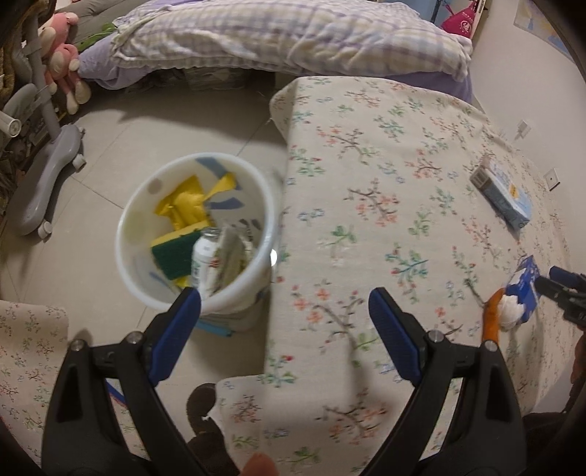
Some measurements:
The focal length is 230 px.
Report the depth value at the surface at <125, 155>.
About 64.6cm

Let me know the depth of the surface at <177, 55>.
About 47.8cm

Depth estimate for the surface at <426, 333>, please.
About 6.9cm

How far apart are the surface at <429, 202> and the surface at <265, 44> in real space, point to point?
About 51.0cm

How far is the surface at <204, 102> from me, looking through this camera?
About 76.9cm

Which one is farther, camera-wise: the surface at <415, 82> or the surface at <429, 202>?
The surface at <415, 82>

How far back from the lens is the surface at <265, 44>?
About 41.1cm

